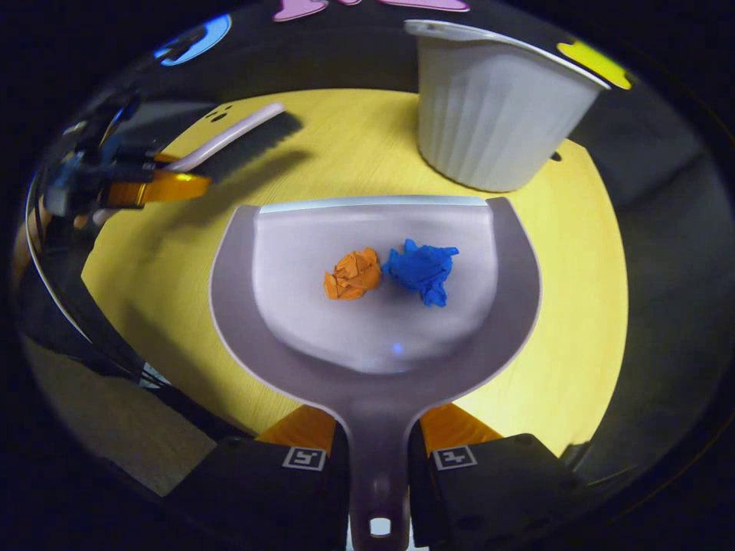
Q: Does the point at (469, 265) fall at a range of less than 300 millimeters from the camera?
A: yes
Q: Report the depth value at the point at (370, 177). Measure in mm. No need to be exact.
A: 309 millimeters
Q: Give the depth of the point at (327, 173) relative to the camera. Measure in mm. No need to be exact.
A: 321 millimeters
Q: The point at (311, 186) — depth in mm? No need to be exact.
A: 314 millimeters
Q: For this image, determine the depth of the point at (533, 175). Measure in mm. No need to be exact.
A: 238 millimeters
